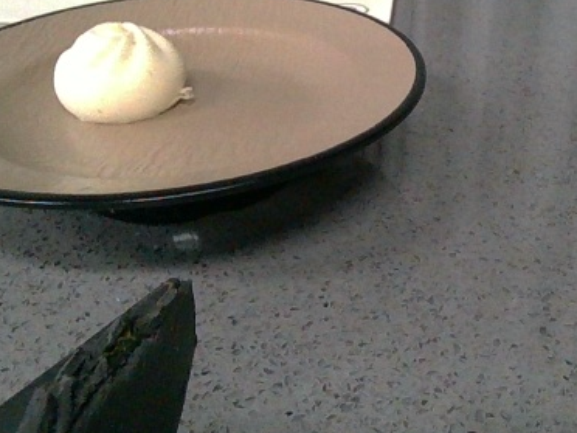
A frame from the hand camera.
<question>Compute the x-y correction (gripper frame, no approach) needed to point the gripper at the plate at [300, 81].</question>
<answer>left: 5.2 centimetres, then down: 5.6 centimetres</answer>
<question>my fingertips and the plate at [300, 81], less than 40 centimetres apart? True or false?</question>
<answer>true</answer>
